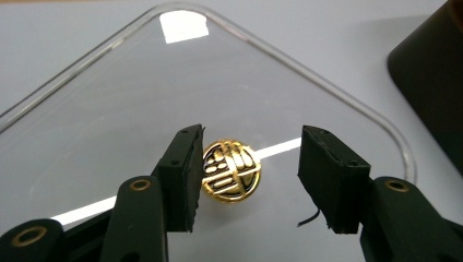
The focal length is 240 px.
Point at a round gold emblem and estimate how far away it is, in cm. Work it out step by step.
Pixel: (232, 163)
Endpoints: (230, 202), (232, 140)
Size in the image = √((232 - 230)² + (202 - 140)²) = 62 px
Physical size ≈ 3.3 cm
Depth = focal length · physical size / size in the image = 240 · 3.3 / 62 = 12.8 cm
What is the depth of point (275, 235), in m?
0.15
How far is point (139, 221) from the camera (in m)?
0.06
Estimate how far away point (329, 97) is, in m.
0.20
